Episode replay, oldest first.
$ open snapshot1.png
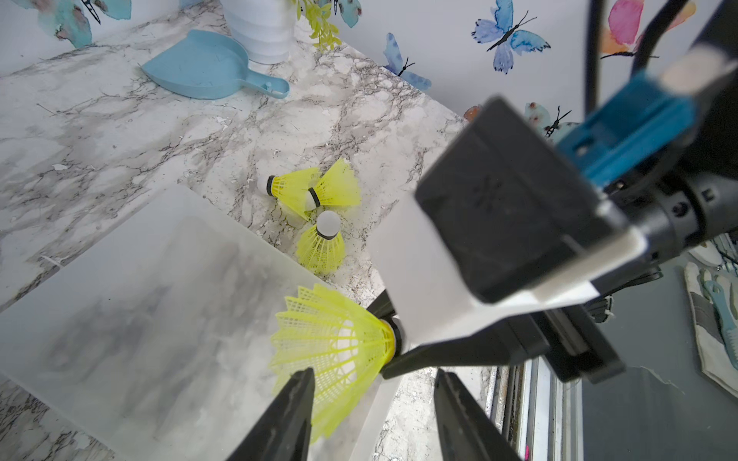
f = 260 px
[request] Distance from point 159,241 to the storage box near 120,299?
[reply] 2.4 inches
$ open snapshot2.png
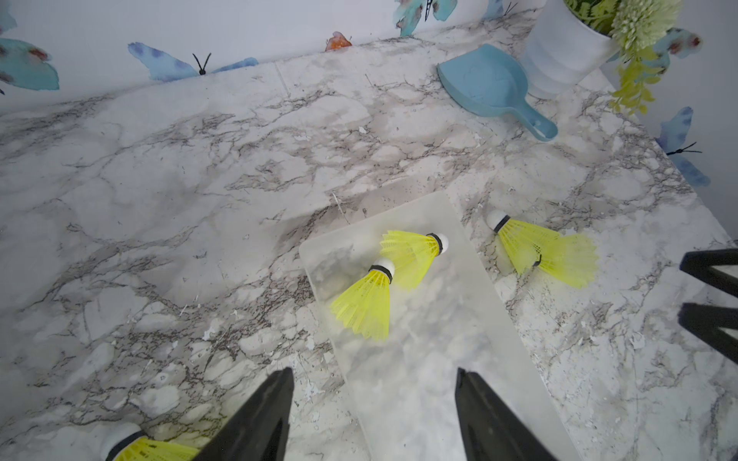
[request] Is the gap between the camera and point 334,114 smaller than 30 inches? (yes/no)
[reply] Yes
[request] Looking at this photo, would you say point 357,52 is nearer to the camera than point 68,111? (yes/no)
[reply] No
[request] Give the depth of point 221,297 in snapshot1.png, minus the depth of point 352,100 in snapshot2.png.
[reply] -3.9 inches
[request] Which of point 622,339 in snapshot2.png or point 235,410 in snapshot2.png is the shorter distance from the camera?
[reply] Point 235,410 in snapshot2.png
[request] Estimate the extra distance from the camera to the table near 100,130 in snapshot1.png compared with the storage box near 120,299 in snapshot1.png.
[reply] 2.7 inches
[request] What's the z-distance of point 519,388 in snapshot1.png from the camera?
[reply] 13.0 inches
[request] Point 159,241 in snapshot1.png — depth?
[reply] 11.1 inches
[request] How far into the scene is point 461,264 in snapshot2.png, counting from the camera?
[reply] 12.3 inches
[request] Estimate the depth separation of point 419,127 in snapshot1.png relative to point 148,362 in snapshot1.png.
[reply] 10.7 inches
